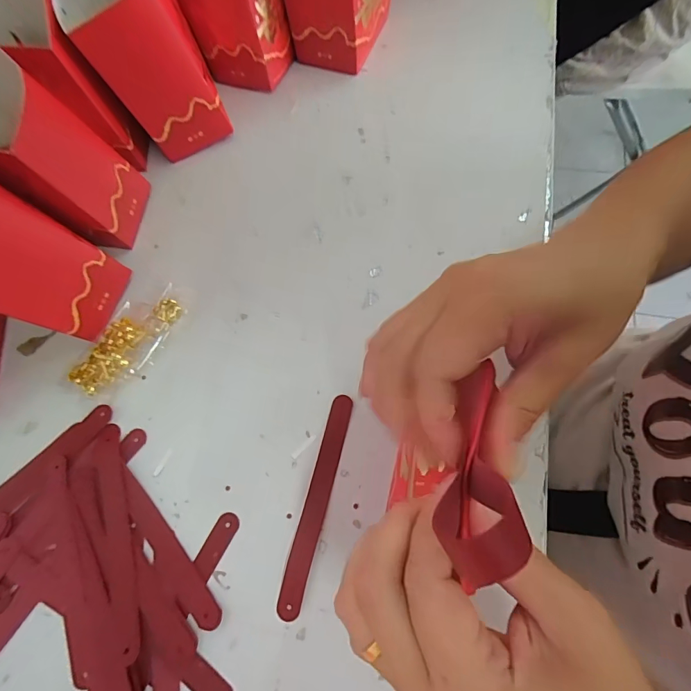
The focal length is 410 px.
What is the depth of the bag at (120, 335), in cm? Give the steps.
Endpoints: (171, 286), (84, 392)
Physical size ≈ 9.8 cm
Size in the image = sqrt((171 - 84)^2 + (392 - 286)^2) = 137 px
Depth = focal length * physical size / size in the image = 410 * 9.8 / 137 = 29.3 cm
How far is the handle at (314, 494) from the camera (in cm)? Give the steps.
Endpoints: (345, 394), (284, 621)
Physical size ≈ 14.5 cm
Size in the image = sqrt((345 - 284)^2 + (621 - 394)^2) = 235 px
Depth = focal length * physical size / size in the image = 410 * 14.5 / 235 = 25.3 cm
